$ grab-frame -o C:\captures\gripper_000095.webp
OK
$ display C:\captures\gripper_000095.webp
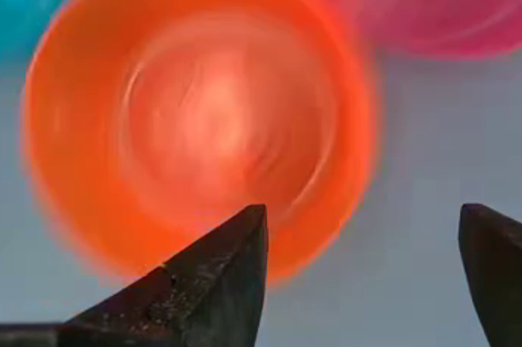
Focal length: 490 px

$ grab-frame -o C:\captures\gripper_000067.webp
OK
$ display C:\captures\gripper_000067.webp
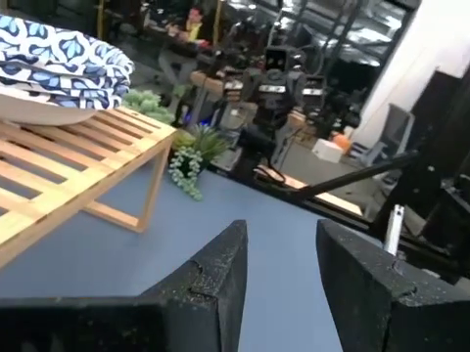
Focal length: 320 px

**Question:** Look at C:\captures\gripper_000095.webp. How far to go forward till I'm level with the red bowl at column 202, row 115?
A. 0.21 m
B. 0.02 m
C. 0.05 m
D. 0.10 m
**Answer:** D

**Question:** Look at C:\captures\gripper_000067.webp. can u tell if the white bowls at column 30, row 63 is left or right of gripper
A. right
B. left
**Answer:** B

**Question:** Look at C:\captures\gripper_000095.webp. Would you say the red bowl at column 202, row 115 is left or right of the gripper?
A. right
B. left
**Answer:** B

